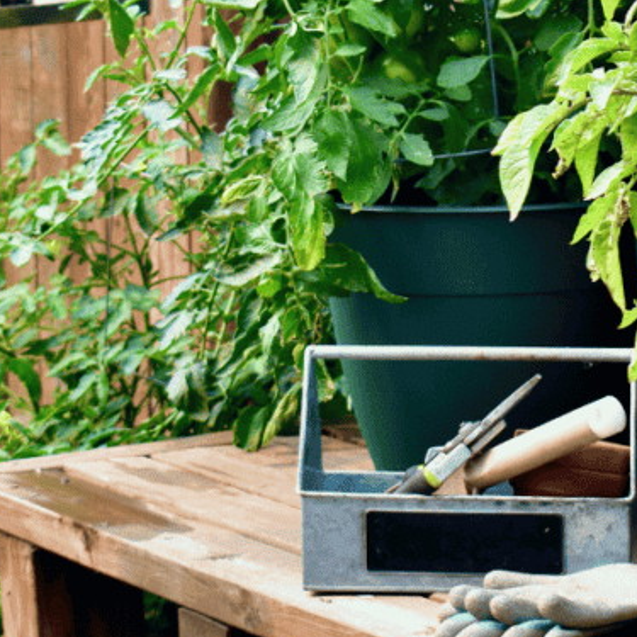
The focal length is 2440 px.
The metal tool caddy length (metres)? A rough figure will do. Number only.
0.3
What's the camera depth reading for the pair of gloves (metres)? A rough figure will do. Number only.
1.9
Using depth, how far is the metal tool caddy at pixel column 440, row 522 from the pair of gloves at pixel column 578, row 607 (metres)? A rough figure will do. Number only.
0.2
